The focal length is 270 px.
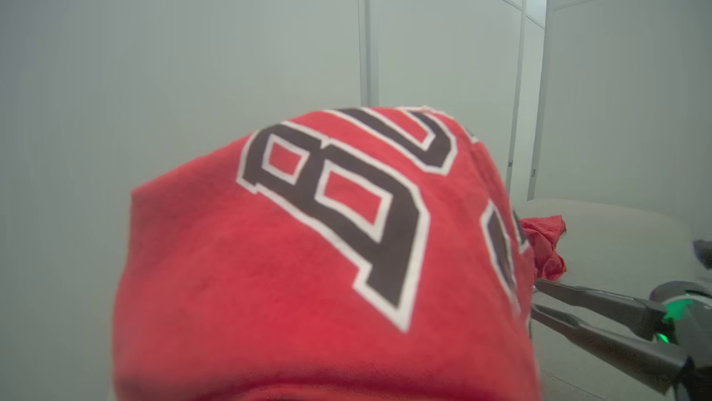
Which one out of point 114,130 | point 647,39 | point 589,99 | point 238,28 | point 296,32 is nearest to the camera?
point 114,130

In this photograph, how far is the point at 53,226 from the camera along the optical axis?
409mm

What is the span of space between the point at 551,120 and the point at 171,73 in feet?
4.46

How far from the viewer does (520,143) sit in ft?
3.90

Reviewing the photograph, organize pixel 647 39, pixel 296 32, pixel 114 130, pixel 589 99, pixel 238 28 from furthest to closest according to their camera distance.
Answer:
1. pixel 589 99
2. pixel 647 39
3. pixel 296 32
4. pixel 238 28
5. pixel 114 130

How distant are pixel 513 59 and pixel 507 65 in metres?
0.06

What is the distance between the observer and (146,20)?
42.4cm

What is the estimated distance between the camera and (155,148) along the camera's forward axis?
1.573ft

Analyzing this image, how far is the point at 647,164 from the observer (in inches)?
36.14

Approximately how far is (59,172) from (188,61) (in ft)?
0.90

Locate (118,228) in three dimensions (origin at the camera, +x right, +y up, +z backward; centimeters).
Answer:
(-41.9, -6.4, -46.8)

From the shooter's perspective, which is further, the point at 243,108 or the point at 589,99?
the point at 589,99

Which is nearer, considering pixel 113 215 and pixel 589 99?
pixel 113 215

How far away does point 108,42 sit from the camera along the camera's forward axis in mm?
402

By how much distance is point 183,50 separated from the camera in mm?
469

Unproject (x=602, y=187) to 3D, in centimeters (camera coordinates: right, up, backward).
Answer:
(99.9, 2.0, -105.2)

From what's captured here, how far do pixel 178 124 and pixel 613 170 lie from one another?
1435 millimetres

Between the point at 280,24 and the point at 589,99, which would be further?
the point at 589,99

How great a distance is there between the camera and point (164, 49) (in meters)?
0.45

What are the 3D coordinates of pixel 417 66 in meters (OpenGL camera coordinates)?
(0.192, 0.381, -0.815)

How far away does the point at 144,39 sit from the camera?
42.9 cm

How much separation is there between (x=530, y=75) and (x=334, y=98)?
3.041ft

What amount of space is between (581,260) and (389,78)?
640 millimetres
